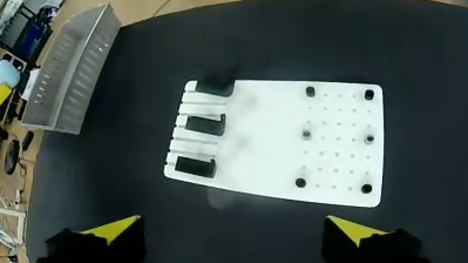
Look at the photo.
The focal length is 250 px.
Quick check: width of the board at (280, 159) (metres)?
0.160 metres
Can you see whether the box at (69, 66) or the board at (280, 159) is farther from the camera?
the box
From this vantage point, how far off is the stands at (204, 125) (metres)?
0.333 metres
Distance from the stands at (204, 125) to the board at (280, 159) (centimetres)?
11.1 centimetres
